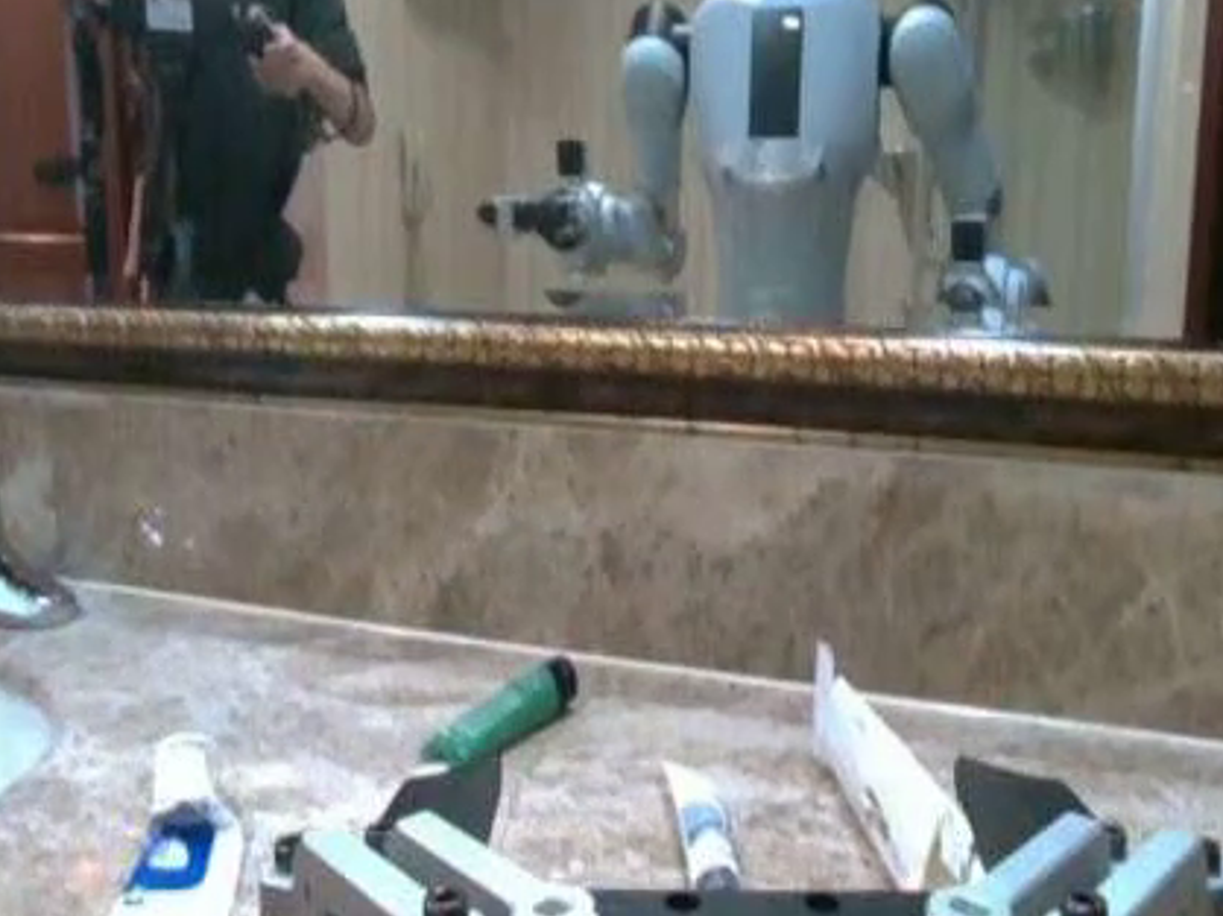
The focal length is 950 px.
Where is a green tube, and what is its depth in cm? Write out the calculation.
Position in the image: (539, 697)
Endpoints: (440, 763), (574, 674)
Apparent span = sqrt((574 - 440)^2 + (763 - 674)^2) = 161 px
Physical span: about 9.5 cm
Distance = focal length * physical span / apparent span = 950 * 9.5 / 161 = 56.1 cm
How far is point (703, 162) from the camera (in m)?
1.427
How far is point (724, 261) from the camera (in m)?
1.405
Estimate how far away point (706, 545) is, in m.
0.640
